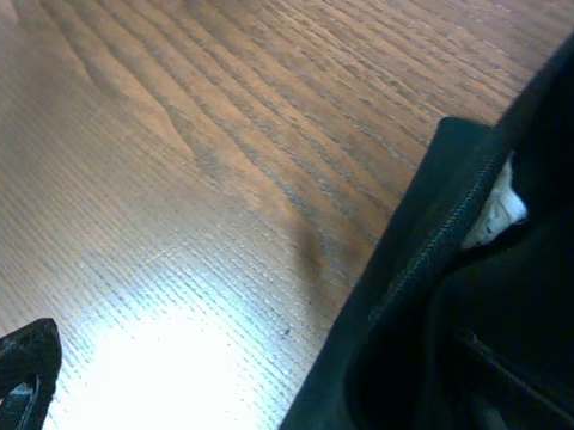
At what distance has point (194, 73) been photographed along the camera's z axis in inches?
8.40

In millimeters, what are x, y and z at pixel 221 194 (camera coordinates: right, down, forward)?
(-34, -11, 200)

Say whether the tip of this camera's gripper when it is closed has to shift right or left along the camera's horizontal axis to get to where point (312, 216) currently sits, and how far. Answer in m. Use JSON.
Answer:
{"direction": "right", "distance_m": 0.022}

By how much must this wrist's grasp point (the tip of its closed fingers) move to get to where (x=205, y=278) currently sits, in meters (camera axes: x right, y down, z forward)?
(-0.032, -0.002, 0.100)

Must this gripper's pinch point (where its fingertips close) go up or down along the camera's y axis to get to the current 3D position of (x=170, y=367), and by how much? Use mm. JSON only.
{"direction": "down", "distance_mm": 42}

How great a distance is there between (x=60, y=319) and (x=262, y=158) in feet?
0.46

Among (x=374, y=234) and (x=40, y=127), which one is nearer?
(x=374, y=234)

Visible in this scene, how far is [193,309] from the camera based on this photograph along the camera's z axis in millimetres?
193

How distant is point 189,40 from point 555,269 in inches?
8.36

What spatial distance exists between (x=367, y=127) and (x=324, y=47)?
0.164 feet

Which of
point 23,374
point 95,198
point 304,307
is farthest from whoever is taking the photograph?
point 95,198

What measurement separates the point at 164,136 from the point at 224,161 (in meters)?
0.04

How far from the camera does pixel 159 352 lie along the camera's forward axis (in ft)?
0.63

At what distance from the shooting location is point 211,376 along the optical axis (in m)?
0.19

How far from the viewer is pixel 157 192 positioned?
0.20 metres

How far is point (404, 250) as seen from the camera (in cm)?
18.5

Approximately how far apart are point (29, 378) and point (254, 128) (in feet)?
0.50

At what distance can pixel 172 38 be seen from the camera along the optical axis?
218mm

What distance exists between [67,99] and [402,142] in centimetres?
19.3

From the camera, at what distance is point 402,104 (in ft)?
0.64

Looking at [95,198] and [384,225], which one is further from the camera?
[95,198]

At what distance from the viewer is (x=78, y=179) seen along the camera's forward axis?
0.21 meters

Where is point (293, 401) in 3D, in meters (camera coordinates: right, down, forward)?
(0.003, 0.087, 0.181)

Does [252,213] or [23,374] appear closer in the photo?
[23,374]

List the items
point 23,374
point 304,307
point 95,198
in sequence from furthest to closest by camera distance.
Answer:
point 95,198 → point 304,307 → point 23,374

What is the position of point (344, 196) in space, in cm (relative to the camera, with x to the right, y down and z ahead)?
(2.8, -0.9, 19.3)

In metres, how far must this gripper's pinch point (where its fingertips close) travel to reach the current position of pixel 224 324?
0.10
